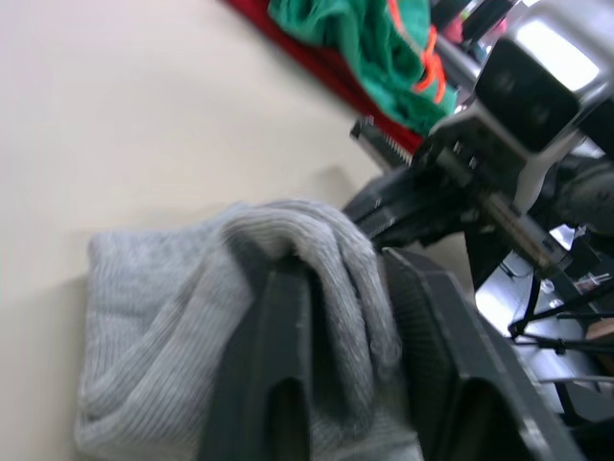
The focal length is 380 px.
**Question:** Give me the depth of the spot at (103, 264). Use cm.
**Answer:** 11.0 centimeters

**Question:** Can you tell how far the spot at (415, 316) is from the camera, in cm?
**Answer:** 6.9 centimeters

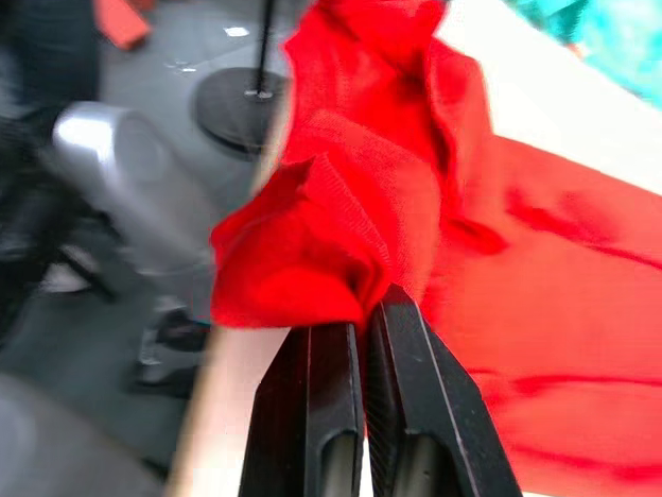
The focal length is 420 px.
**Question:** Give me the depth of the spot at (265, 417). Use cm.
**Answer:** 6.2 centimeters

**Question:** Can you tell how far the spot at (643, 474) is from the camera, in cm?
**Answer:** 18.4 centimeters

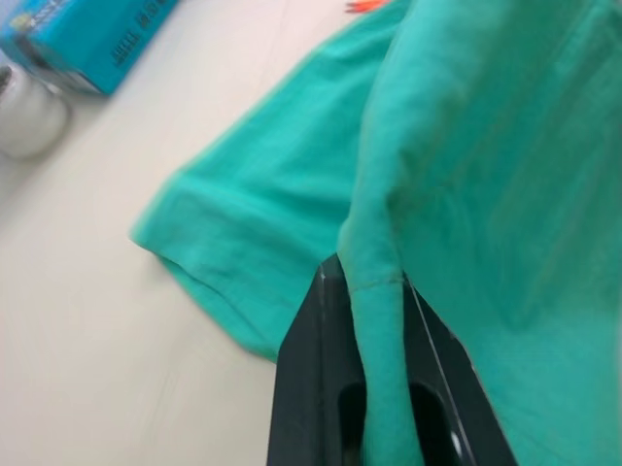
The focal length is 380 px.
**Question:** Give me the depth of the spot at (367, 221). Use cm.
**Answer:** 7.1 centimeters

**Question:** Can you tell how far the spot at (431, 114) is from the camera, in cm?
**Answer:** 7.9 centimeters

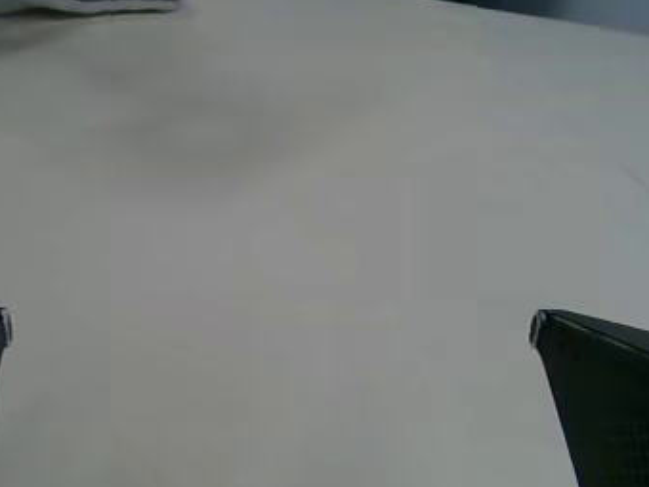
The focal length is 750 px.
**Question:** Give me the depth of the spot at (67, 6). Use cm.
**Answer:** 42.1 centimeters

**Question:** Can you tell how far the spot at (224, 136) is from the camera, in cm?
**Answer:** 36.2 centimeters

